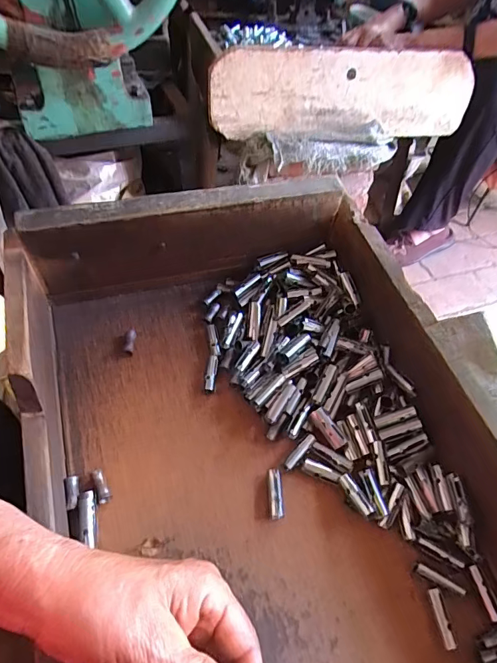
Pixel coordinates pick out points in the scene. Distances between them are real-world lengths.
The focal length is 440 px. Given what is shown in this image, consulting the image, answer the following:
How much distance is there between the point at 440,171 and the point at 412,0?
435 mm

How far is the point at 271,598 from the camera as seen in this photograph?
32.2 centimetres

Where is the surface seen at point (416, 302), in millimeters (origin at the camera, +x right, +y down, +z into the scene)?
(147, -25, 384)

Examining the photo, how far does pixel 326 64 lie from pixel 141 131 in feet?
1.115

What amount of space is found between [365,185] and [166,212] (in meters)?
0.627

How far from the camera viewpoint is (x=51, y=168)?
759 millimetres

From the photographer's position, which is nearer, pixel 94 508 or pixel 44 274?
pixel 94 508

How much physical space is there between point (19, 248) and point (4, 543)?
24.2cm

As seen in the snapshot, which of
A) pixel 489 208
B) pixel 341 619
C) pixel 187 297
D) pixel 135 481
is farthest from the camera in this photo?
pixel 489 208

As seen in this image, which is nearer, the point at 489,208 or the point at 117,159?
the point at 117,159

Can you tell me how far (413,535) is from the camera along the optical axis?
0.347 m

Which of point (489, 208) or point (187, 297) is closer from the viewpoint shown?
point (187, 297)

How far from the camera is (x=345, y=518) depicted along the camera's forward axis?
36.0 cm

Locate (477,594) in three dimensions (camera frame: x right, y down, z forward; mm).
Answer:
(171, 197, 330)

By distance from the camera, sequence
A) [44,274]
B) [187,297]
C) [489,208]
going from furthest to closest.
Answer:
[489,208], [187,297], [44,274]

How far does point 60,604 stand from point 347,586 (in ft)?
0.697

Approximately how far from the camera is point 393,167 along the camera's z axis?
3.702 feet

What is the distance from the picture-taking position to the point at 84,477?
1.156ft

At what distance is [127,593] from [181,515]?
129 mm

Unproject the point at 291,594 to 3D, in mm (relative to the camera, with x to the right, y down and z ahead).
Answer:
(32, 193, 325)

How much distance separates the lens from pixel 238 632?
0.233 metres

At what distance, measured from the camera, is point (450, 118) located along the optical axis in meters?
0.865

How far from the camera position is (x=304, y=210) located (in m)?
0.433
